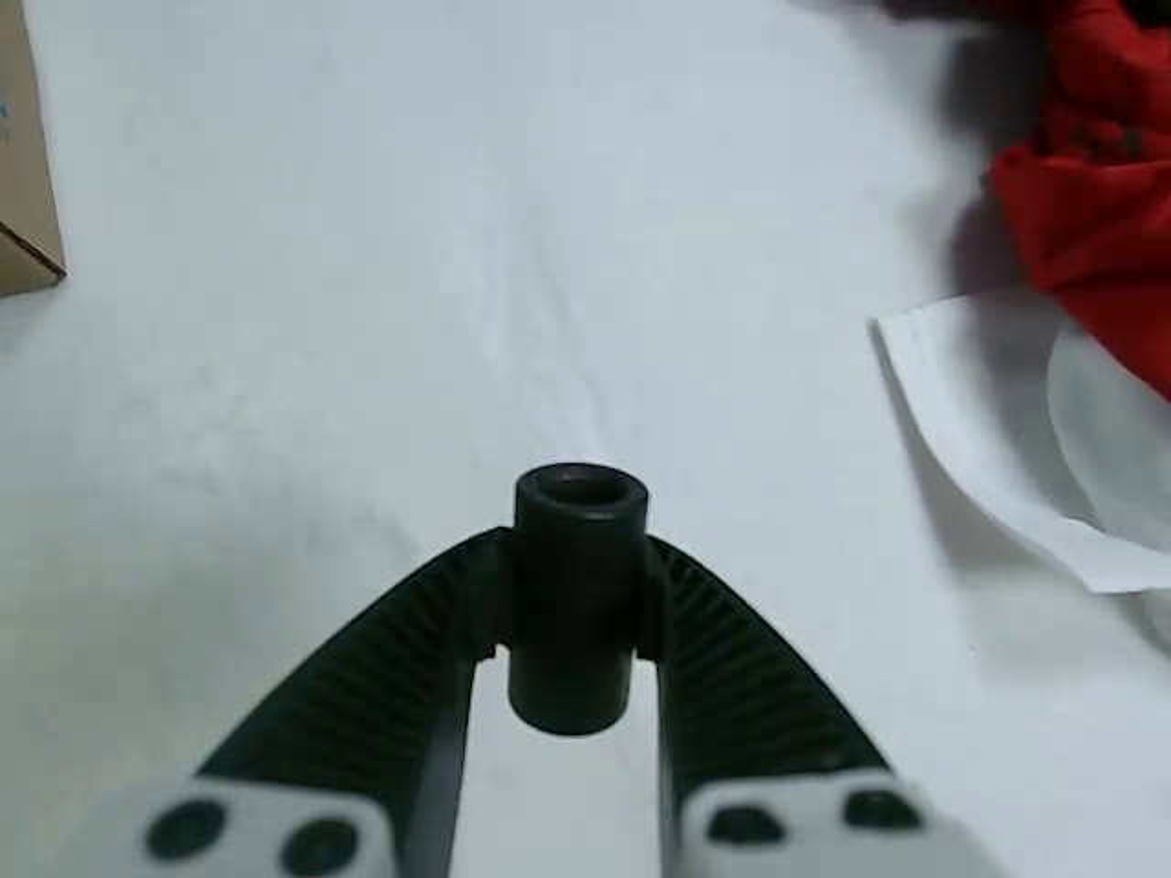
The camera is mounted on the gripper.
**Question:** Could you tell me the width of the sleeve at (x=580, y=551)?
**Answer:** ~0.021 m.

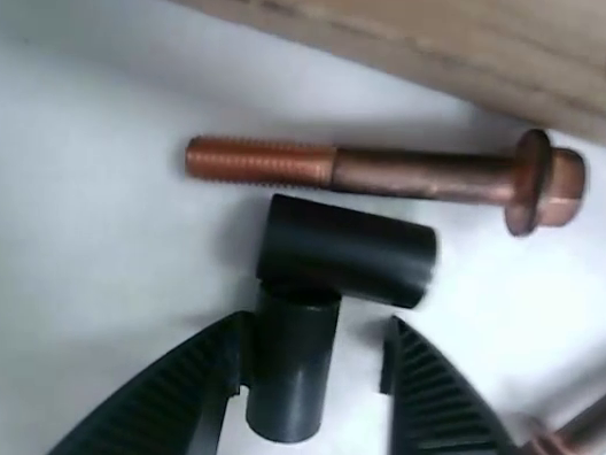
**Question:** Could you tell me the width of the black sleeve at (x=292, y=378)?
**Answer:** ~0.020 m.

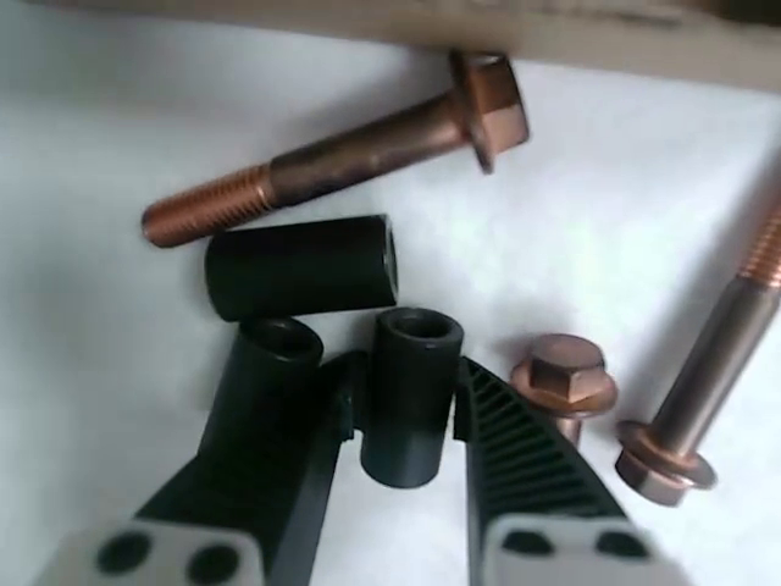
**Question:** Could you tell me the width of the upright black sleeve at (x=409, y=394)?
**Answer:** ~0.019 m.

